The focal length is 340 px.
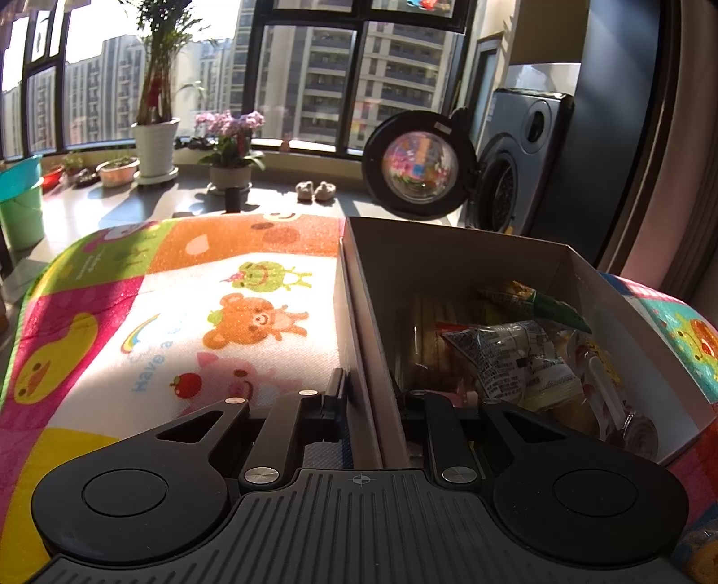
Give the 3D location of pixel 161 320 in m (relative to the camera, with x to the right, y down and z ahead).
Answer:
(-0.155, 0.018, 0.228)

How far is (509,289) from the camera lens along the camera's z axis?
0.225 metres

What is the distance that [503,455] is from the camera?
0.219 feet

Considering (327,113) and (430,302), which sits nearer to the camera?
(430,302)

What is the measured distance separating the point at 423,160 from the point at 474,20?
1.036m

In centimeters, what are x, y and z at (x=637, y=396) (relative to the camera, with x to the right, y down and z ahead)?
(19.4, 7.0, 16.9)

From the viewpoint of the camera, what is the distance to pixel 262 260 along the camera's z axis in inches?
11.32

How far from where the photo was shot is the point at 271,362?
19.1 centimetres

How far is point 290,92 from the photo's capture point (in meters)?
1.972

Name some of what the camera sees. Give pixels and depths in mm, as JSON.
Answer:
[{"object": "open cardboard box", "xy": [449, 252], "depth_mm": 237}]

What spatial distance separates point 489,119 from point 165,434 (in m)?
1.518

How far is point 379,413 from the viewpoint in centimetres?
10.3

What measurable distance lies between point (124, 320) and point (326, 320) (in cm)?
19.5

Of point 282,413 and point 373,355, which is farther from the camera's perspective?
point 373,355

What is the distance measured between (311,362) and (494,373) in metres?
0.103

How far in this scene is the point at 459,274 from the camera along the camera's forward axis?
9.72 inches

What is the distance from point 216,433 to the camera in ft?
0.233

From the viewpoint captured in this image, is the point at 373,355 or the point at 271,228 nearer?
the point at 373,355
